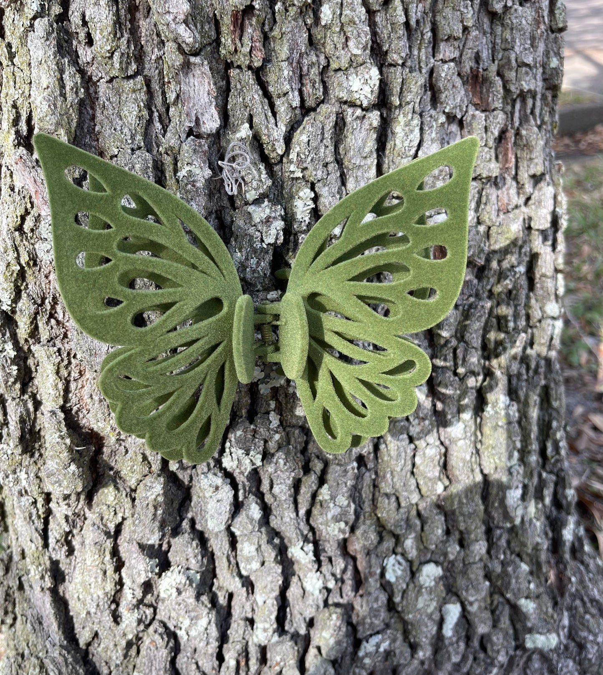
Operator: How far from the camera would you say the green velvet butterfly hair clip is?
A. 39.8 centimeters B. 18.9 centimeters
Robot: B.
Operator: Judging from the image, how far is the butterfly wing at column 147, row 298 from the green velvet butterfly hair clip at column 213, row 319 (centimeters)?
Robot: 1.8 centimeters
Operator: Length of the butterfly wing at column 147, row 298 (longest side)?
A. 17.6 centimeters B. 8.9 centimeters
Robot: B.
